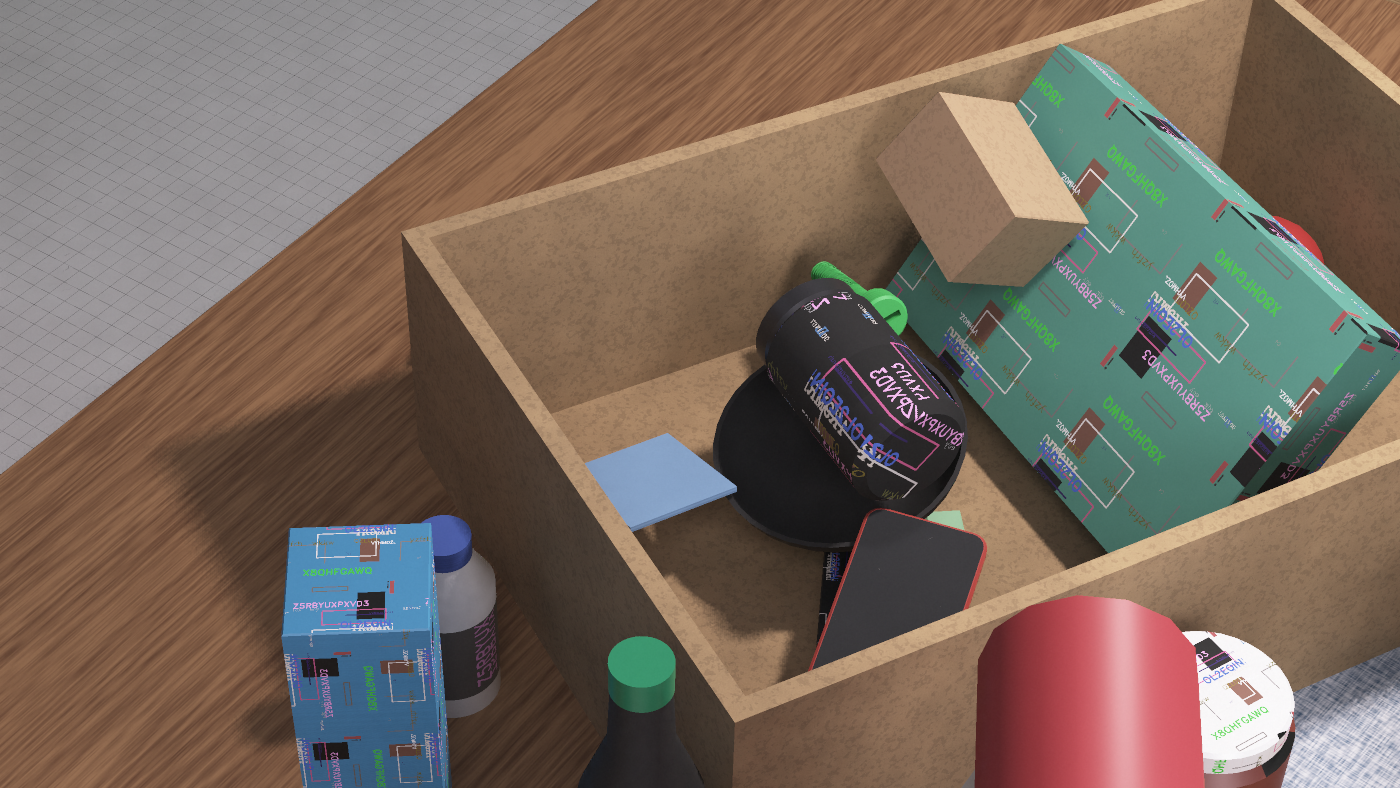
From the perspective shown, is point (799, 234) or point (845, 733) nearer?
point (845, 733)

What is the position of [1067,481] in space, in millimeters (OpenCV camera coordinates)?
(214, 51, 1470)

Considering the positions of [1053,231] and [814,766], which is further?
[1053,231]

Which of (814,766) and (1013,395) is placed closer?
(814,766)

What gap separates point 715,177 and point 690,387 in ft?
0.490

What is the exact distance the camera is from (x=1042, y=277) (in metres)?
1.511

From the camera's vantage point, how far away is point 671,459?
145.3cm

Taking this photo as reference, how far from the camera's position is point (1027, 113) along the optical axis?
5.063ft

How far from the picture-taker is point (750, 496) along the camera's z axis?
4.778 ft

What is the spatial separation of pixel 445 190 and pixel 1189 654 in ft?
2.821

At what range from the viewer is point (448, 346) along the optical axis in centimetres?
140.9

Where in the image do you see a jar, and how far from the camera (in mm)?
(859,389), 1372 mm

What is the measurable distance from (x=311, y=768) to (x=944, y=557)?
373 mm

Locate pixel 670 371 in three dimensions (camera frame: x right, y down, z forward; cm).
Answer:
(-1.9, -1.4, 158.7)

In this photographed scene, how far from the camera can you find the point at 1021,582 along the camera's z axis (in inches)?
57.56

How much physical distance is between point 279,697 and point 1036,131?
565mm

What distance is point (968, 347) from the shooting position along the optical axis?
1.543 m

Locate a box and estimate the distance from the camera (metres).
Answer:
[1154, 326], 1.445 metres

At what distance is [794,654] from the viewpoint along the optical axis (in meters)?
1.419
